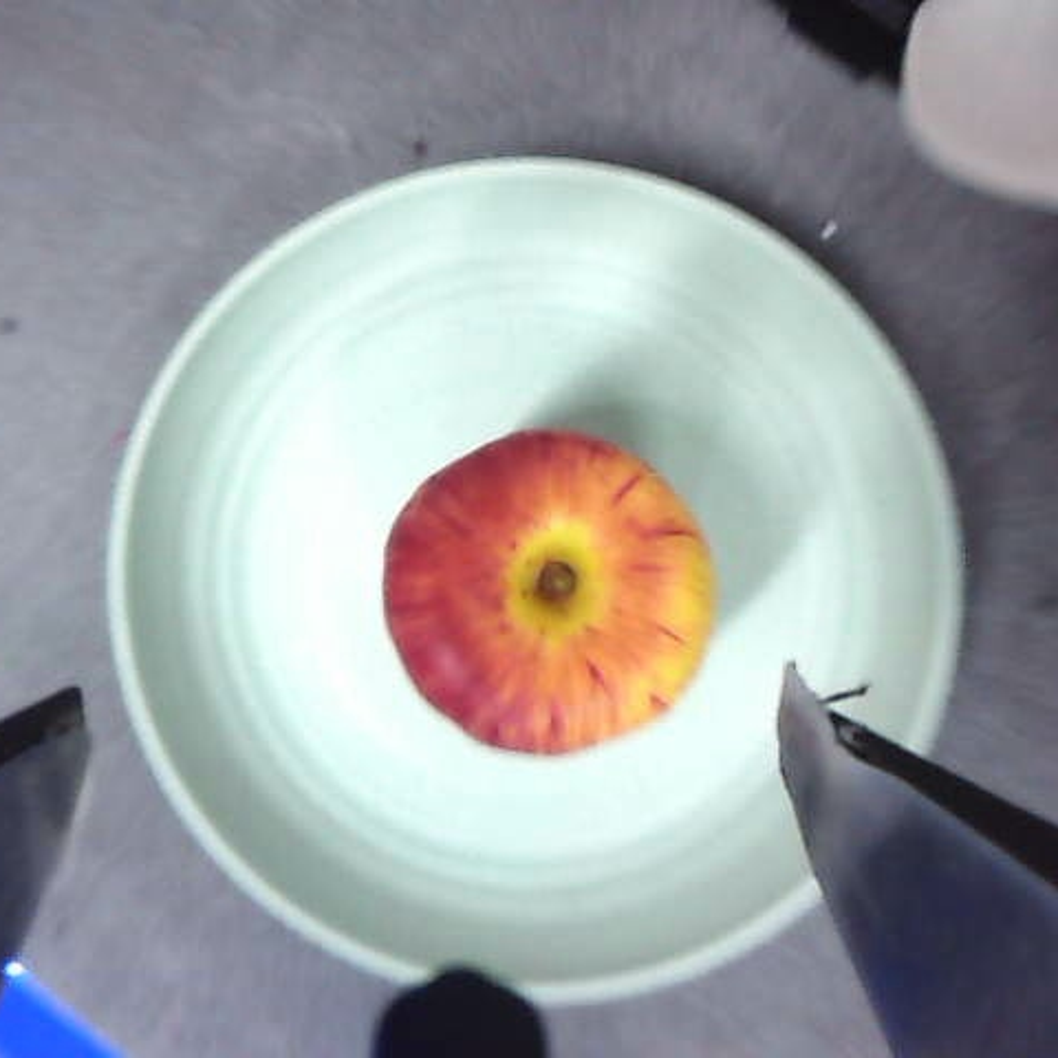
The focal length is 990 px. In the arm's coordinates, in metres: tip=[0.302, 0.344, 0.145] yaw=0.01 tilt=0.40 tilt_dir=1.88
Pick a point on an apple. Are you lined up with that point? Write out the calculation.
Apple: at (552, 589)
Where the gripper would land: (480, 662)
Offset right in the picture ≈ 0.014 m
Offset up in the picture ≈ 0.015 m
Picture right, in the arm's axes = (cos(yaw), sin(yaw)) = (cos(0.01), sin(0.01)) = (1.000, 0.010)
Picture up, in the arm's axes = (-sin(yaw), cos(yaw)) = (-0.010, 1.000)
Move = offset right × picture right + offset up × picture up = 0.014 × (1.000, 0.010) + 0.015 × (-0.010, 1.000) = (0.014, 0.015) m
New position = tip + move = (0.302, 0.344) + (0.014, 0.015) = (0.316, 0.359) m
Length of the move = √(0.014² + 0.015²) = 0.021 m
Lined up (within 0.02 m)? 0.021 ≥ 0.02, so no
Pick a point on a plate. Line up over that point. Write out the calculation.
Plate: at (294, 419)
Where the gripper would land: (480, 662)
Offset right in the picture ≈ -0.053 m
Offset up in the picture ≈ 0.055 m
Picture right, in the arm's axes = (cos(yaw), sin(yaw)) = (cos(0.01), sin(0.01)) = (1.000, 0.010)
Picture up, in the arm's axes = (-sin(yaw), cos(yaw)) = (-0.010, 1.000)
Move = offset right × picture right + offset up × picture up = -0.053 × (1.000, 0.010) + 0.055 × (-0.010, 1.000) = (-0.054, 0.054) m
New position = tip + move = (0.302, 0.344) + (-0.054, 0.054) = (0.248, 0.398) m
Length of the move = √((-0.054)² + 0.054²) = 0.076 m
Lined up already (within 0.02 m)? 0.076 ≥ 0.02, so no
